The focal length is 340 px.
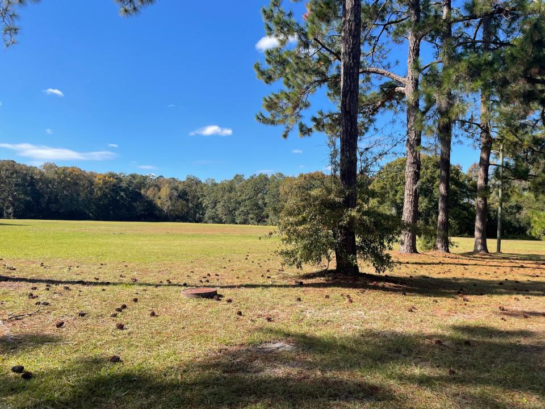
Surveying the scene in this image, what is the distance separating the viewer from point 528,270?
10273 millimetres

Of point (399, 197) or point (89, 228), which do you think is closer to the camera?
point (89, 228)

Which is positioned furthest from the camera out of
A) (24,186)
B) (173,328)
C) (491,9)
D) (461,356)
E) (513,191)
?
(24,186)

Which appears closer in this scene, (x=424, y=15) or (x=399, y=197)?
(x=424, y=15)

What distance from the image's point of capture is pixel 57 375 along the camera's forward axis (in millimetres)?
2795

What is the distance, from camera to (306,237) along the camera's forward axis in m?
6.83

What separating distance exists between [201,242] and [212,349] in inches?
632

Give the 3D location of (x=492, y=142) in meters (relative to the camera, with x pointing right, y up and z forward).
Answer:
(9.00, 2.52, 13.91)

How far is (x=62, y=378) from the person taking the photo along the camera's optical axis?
2752 millimetres

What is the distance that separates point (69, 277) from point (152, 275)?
165 cm

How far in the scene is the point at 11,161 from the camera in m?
72.7

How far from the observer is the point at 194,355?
3.30 m

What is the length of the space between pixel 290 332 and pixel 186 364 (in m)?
1.40

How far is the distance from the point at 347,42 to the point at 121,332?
7165mm

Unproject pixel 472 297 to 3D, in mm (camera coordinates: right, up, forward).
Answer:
(3670, -1702, 6234)

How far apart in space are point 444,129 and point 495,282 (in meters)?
5.43

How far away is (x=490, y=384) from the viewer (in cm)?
282

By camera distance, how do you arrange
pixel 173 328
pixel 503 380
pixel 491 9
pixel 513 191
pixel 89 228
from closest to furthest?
pixel 503 380 → pixel 173 328 → pixel 491 9 → pixel 513 191 → pixel 89 228

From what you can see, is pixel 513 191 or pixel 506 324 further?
pixel 513 191

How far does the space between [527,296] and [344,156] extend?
4.34m

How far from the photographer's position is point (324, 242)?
670cm

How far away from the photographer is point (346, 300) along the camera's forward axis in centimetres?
567

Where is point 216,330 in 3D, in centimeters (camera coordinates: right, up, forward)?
(-67, -150, 405)
